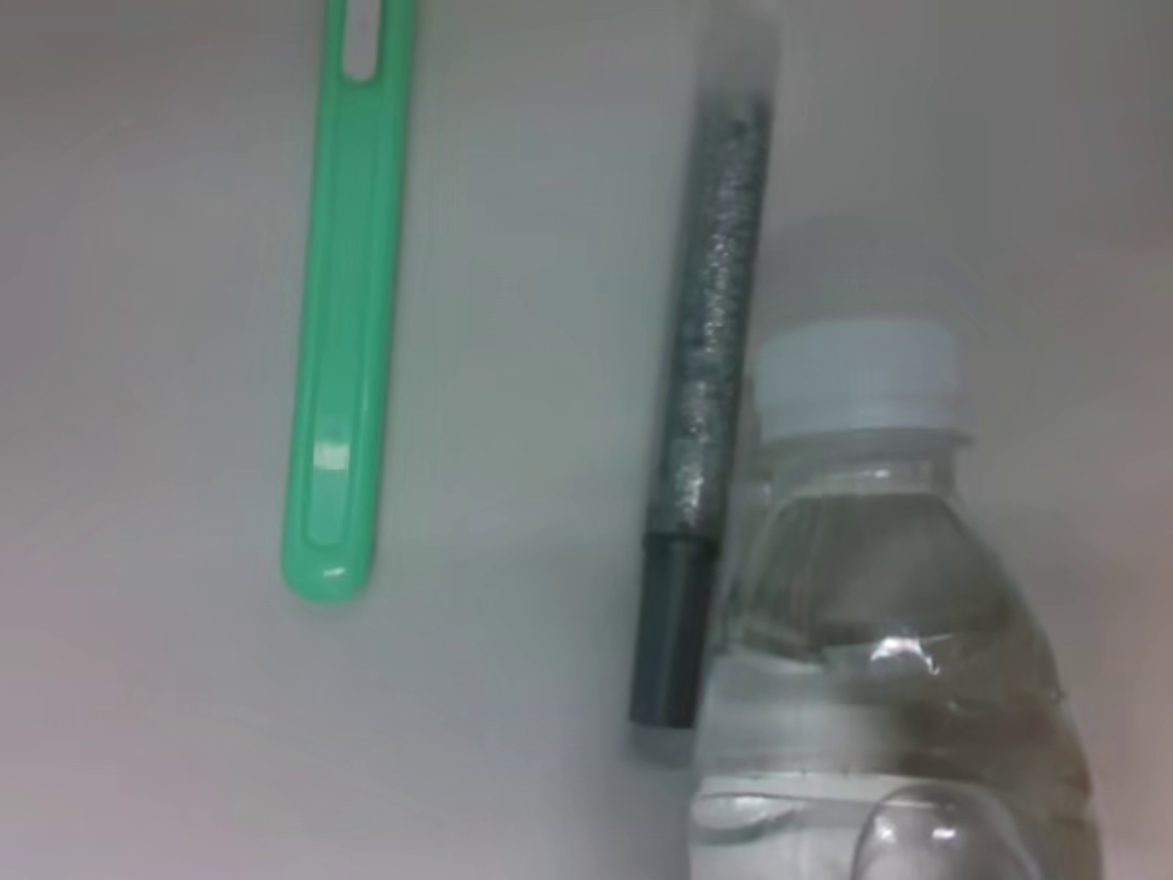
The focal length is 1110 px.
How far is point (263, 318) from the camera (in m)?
0.205
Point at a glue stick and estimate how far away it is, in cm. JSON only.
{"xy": [706, 367], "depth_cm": 20.2}
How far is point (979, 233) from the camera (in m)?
0.212
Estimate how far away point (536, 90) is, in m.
0.212
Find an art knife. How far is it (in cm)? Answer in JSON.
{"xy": [350, 312], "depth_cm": 20.2}
